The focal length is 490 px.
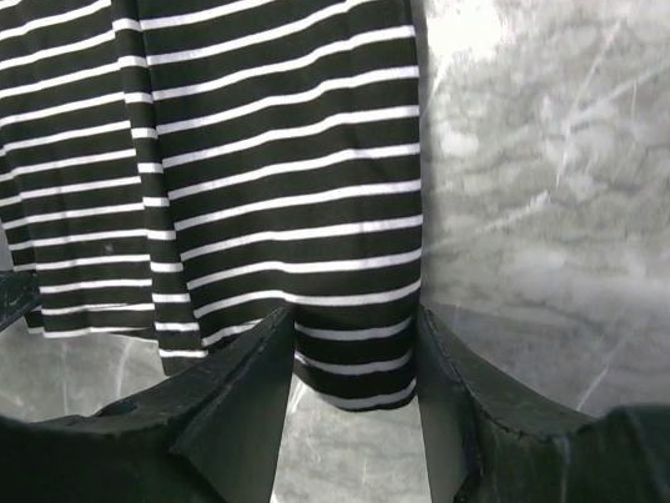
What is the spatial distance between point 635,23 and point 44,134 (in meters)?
0.201

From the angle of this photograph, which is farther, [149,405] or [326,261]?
[326,261]

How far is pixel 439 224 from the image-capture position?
0.139 m

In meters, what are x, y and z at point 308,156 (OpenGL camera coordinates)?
(-0.007, 0.028, -0.145)

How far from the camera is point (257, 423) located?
0.345 feet

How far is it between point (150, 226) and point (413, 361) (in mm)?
99

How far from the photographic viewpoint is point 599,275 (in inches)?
4.80

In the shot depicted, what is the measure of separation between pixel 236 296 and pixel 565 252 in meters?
0.107

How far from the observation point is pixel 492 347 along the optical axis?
14.1cm

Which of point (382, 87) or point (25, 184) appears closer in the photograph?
point (382, 87)

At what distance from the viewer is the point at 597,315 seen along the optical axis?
0.409 feet

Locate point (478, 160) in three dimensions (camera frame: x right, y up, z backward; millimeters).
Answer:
(38, 24, -129)

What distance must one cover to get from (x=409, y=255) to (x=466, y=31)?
2.38 inches

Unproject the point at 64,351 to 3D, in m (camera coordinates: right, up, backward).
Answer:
(-0.130, -0.048, -0.244)

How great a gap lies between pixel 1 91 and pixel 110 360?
118 millimetres

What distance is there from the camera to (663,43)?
0.104 meters

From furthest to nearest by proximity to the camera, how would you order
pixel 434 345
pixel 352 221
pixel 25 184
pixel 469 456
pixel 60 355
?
1. pixel 60 355
2. pixel 25 184
3. pixel 352 221
4. pixel 434 345
5. pixel 469 456

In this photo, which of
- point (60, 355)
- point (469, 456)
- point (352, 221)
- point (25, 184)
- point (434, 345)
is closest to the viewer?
point (469, 456)

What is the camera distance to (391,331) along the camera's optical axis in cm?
14.6

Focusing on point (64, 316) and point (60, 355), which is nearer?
point (64, 316)

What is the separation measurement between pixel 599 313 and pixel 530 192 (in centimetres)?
3.7

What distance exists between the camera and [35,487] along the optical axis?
0.143ft

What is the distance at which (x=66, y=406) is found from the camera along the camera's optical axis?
256 mm
